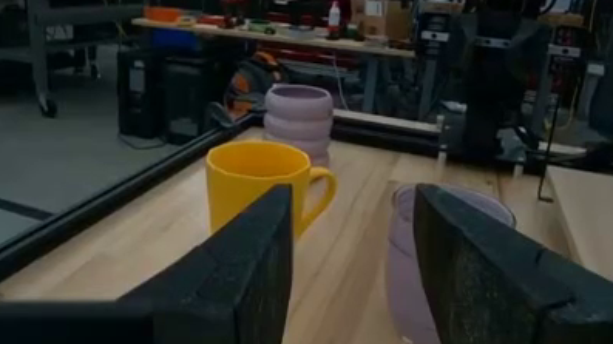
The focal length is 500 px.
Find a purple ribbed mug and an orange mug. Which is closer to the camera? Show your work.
Purple ribbed mug: pixel (298, 104), depth ~ 61.1 cm
Orange mug: pixel (243, 184), depth ~ 39.5 cm
Depths: 39.5 < 61.1
Answer: orange mug
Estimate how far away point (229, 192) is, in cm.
40.3
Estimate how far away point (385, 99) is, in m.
3.18
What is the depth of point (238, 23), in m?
3.09
